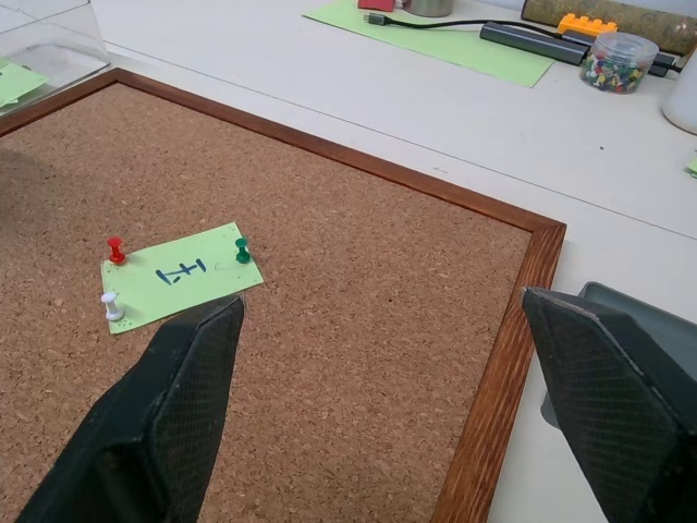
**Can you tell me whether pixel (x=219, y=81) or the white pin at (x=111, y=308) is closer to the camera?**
white pin at (x=111, y=308)

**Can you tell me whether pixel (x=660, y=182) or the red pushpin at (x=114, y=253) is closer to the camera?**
red pushpin at (x=114, y=253)

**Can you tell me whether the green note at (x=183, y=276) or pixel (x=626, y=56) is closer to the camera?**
green note at (x=183, y=276)

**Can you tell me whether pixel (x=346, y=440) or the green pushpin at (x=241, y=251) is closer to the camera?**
pixel (x=346, y=440)

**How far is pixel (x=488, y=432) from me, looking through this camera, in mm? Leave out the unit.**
172

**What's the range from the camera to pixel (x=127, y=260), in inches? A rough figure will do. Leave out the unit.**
9

